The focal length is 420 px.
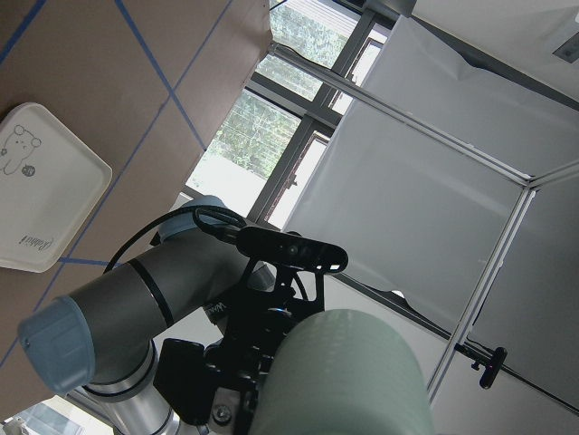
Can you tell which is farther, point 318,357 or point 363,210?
point 363,210

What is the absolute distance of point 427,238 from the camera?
8.199 ft

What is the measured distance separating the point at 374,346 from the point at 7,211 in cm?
62.4

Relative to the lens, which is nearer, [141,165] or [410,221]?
[141,165]

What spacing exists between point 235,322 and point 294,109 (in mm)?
2558

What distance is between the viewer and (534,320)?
2.454 m

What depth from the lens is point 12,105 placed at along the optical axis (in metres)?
0.510

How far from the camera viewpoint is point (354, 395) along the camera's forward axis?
12.2cm

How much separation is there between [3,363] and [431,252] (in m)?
2.188

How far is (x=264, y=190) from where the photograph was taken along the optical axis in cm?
272.1

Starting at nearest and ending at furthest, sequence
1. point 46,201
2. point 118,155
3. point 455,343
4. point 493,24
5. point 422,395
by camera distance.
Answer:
point 422,395, point 46,201, point 118,155, point 455,343, point 493,24

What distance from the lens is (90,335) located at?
33.4 cm

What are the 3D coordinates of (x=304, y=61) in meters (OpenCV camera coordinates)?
(0.045, -0.477, 1.268)

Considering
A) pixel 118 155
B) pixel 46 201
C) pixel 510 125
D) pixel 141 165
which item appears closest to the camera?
pixel 46 201

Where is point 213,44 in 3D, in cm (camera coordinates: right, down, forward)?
(-16.9, -38.9, 93.7)

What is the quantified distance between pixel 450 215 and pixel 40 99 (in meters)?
2.353

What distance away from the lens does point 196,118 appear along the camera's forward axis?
1066 mm

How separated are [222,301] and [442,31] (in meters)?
2.865

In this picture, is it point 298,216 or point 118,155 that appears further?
point 298,216

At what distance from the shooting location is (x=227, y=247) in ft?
1.376

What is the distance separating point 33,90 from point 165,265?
32.5 centimetres

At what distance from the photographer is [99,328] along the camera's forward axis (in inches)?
13.38

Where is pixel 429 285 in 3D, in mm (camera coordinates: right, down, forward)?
(822, 386, 2470)
